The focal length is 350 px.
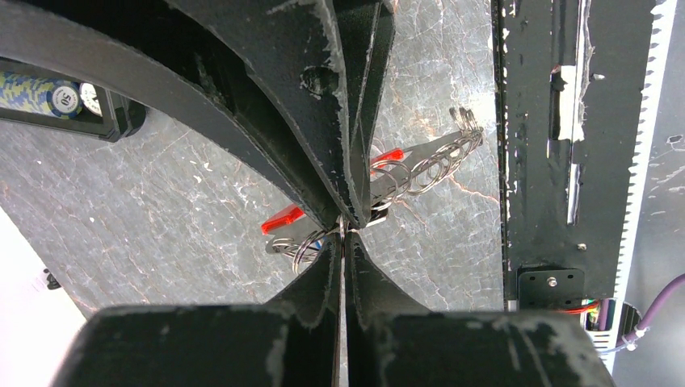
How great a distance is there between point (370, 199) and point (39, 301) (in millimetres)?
718

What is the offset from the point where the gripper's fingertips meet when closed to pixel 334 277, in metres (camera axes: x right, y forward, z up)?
(-0.002, -0.055, -0.004)

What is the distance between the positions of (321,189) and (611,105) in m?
0.32

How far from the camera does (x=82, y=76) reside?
68 mm

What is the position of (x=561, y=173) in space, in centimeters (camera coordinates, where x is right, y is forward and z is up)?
(21.6, 35.2, 2.1)

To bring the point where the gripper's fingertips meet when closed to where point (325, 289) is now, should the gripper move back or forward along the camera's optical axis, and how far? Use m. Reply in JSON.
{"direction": "back", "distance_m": 0.063}

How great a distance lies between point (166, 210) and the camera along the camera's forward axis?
46.8 cm

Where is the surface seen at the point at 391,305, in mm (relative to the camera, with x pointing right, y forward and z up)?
(9, 76, -24)

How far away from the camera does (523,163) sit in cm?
35.5

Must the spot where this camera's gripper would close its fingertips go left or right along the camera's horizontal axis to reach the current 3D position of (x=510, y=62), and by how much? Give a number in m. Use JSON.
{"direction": "right", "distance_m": 0.149}

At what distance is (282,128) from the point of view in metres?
0.10

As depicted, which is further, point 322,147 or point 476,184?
point 476,184

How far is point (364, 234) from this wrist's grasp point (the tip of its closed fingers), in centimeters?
28.4

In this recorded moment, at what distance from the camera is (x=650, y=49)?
29.0 cm

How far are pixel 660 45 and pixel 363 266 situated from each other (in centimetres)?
34.6

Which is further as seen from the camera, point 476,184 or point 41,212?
point 41,212

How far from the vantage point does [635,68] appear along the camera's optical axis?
0.30 metres

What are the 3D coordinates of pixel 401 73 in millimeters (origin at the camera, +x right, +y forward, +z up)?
(51, 336, 117)

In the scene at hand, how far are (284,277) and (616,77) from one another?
17.05 inches

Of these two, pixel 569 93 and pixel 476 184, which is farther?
pixel 476 184

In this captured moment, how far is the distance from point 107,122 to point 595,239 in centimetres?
52.6

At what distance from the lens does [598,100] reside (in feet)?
1.03

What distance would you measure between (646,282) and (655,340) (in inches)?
3.78

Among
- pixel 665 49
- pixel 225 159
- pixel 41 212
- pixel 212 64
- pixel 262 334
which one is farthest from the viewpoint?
pixel 41 212

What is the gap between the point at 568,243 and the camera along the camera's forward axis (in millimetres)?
385

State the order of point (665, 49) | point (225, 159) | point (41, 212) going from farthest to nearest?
point (41, 212), point (225, 159), point (665, 49)

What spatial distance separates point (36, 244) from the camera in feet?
1.80
